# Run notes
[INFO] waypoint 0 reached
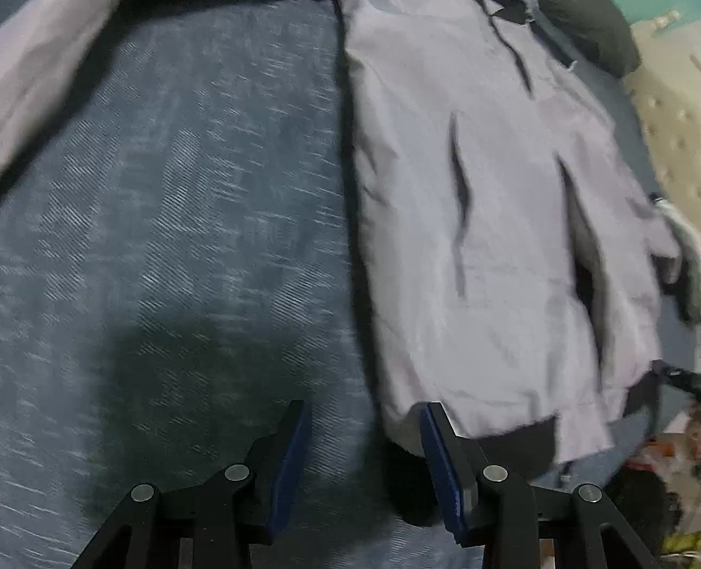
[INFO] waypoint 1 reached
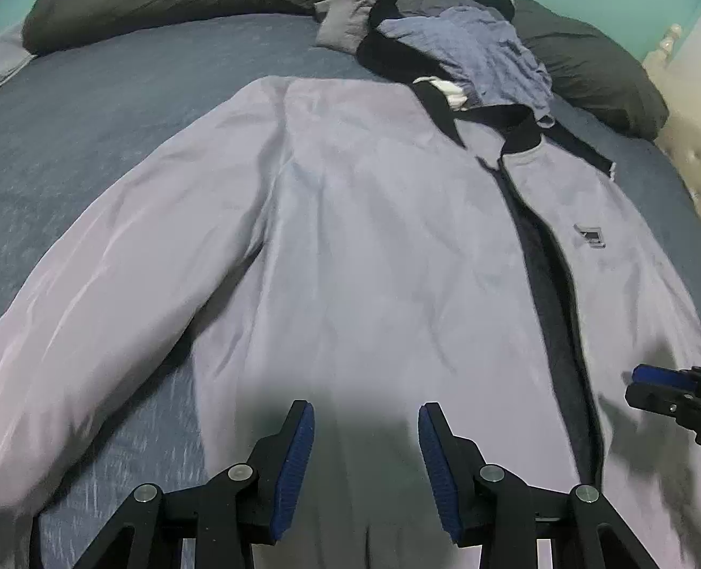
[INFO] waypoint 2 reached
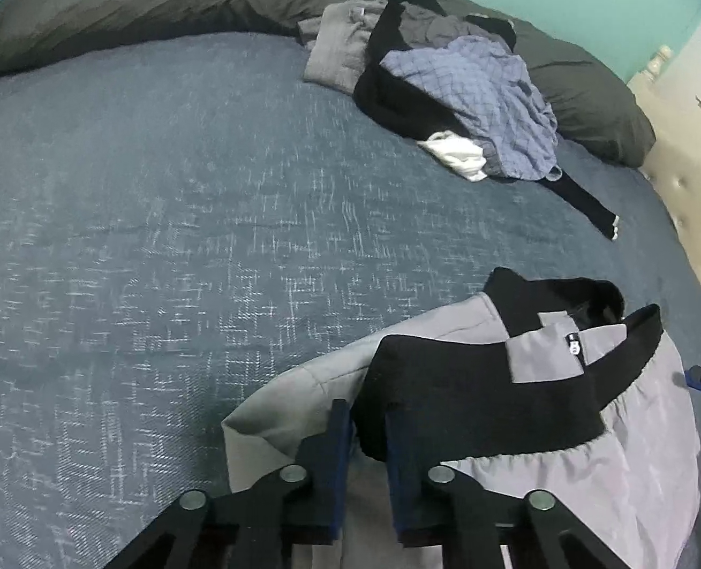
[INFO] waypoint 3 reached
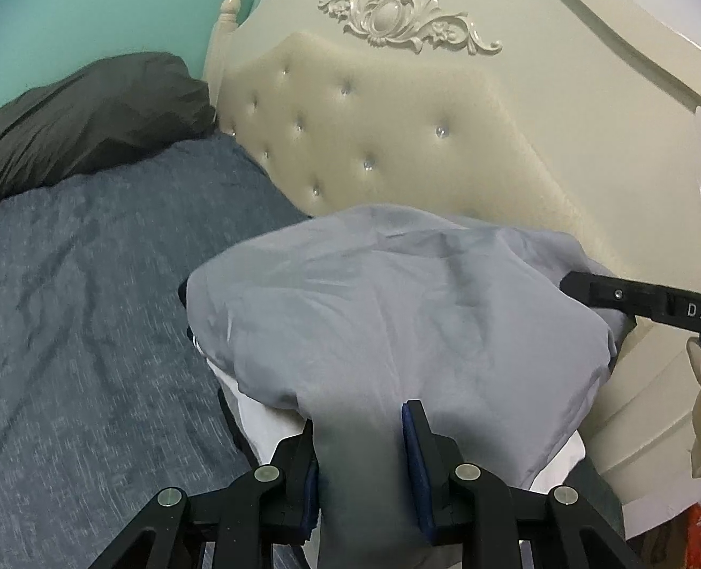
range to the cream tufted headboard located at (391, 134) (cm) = 44.5
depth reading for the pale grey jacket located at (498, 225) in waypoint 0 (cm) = 19.3
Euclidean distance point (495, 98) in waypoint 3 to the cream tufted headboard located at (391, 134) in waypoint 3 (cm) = 16.2
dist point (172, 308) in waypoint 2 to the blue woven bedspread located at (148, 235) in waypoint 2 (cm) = 6.1
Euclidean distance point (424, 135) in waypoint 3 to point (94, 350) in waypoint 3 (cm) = 49.7
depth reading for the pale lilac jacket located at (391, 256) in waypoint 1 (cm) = 20.6
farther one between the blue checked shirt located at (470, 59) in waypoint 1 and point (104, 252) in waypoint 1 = blue checked shirt located at (470, 59) in waypoint 1
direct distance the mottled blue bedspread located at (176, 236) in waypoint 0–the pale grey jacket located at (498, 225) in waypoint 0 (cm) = 17.8
